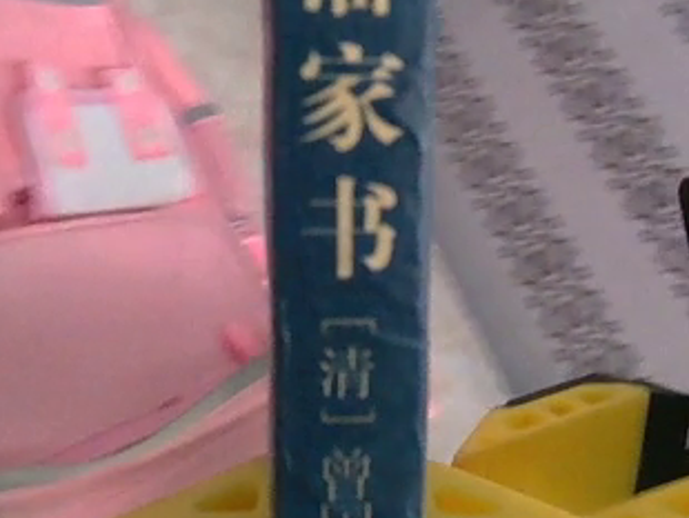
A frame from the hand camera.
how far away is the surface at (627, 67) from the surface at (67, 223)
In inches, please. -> 25 in
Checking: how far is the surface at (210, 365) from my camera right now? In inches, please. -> 16 in
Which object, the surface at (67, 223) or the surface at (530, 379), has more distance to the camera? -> the surface at (530, 379)
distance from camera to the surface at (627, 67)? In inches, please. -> 34 in
